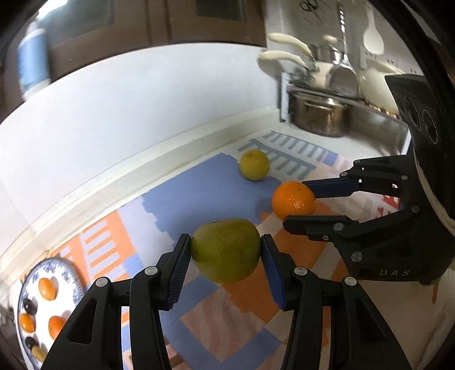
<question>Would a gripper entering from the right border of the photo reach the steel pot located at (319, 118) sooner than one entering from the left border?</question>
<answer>yes</answer>
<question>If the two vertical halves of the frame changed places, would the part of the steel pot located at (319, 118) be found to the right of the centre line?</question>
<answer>no</answer>
